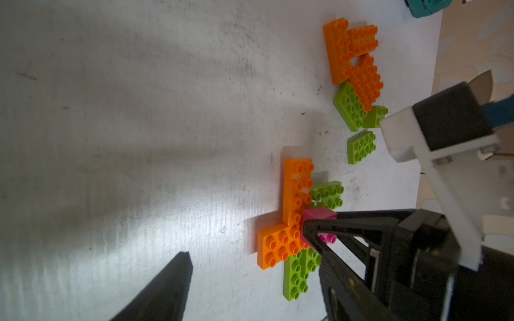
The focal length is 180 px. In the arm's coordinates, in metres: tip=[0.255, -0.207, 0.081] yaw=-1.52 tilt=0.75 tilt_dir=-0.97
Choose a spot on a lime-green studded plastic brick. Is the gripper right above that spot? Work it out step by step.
Lime-green studded plastic brick: at (347, 104)
Going straight down, the gripper lands at: (205, 218)
Error right in the picture: about 0.175 m
Error up in the picture: about 0.101 m
Picture right, in the arm's axes = (cos(yaw), sin(yaw)) = (cos(-1.52), sin(-1.52)) = (0.051, -0.999)
Picture up, in the arm's axes = (-sin(yaw), cos(yaw)) = (0.999, 0.051)
Move = error right * picture right + error up * picture up = 0.175 * (0.051, -0.999) + 0.101 * (0.999, 0.051) = (0.110, -0.170) m
Target = tip + move = (0.255, -0.207) + (0.110, -0.170) = (0.365, -0.377) m
Distance to move = sqrt(0.110^2 + (-0.170)^2) = 0.202 m
Lined up (within 0.02 m)? 0.202 >= 0.02, so no
